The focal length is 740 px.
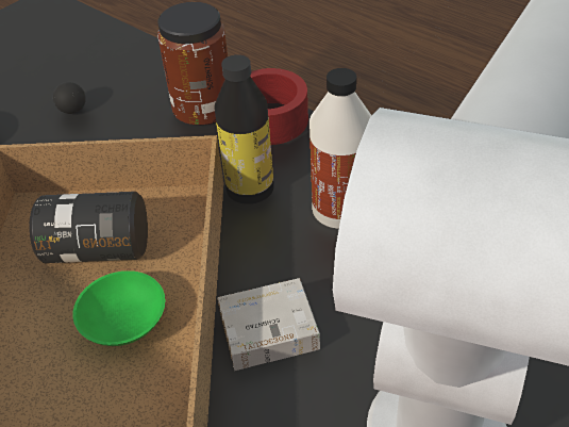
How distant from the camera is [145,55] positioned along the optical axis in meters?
1.11

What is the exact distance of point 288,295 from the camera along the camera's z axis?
741 mm

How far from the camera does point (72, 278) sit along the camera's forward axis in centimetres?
80.5

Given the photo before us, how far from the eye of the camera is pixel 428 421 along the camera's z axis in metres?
0.56

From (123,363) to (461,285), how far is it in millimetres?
517

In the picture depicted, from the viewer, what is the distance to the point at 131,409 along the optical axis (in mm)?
689

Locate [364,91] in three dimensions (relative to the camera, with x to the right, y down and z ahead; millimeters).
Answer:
(227, -348, 2098)

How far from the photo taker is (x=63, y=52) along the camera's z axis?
44.22 inches

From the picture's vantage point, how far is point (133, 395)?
0.70 meters

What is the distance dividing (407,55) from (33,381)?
5.689 ft

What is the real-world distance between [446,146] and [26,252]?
0.66 m

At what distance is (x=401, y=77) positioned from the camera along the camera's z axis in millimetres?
2136

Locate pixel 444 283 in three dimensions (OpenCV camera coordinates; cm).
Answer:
(6.0, 2.6, 27.6)

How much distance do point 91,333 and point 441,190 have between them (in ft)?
1.77

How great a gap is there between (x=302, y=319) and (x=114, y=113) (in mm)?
453

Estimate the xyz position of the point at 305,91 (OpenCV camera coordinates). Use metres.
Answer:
(0.027, -0.157, 0.946)

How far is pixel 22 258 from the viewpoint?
0.83 metres
